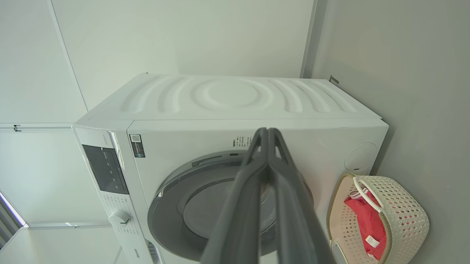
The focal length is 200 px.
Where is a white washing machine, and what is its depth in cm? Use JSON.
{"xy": [164, 135], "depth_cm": 48.6}
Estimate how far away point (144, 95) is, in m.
0.65
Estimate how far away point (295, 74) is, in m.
1.10
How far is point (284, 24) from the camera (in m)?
0.97
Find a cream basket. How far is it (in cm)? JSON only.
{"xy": [340, 227], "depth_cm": 66.9}
